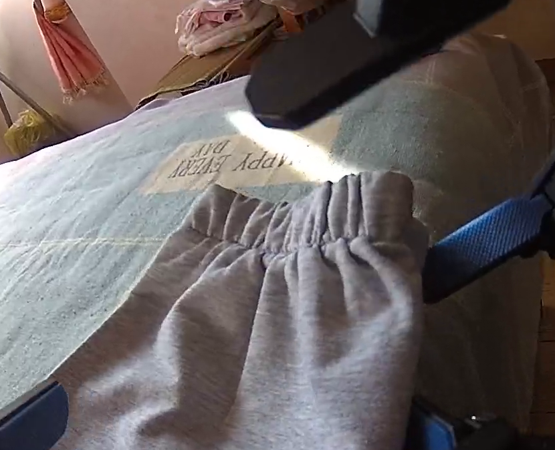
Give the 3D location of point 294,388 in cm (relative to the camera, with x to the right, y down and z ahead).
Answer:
(0.6, 5.3, 15.7)

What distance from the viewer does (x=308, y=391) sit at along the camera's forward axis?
15.2 cm

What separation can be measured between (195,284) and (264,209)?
0.147ft

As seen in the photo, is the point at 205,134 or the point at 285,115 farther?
the point at 205,134

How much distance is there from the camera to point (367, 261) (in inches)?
6.82

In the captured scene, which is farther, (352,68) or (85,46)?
(85,46)

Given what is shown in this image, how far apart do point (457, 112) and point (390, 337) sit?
0.214 m

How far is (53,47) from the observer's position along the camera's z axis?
70.92 inches

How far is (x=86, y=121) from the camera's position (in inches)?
81.63

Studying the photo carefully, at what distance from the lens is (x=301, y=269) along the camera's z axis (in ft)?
0.612

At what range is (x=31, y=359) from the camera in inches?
9.91

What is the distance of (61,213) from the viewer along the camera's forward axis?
426mm

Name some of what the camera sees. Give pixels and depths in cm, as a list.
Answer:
- grey trousers (249,352): 17.8 cm
- bed (109,246): 32.6 cm
- gathered elastic waistband (296,218): 20.7 cm

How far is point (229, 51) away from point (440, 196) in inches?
38.94

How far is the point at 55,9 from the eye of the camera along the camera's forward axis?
1.671 meters

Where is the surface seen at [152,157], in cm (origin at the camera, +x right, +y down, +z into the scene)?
(-10.9, -6.0, 42.9)

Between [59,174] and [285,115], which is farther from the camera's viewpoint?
[59,174]

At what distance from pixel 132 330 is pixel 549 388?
2.235 feet
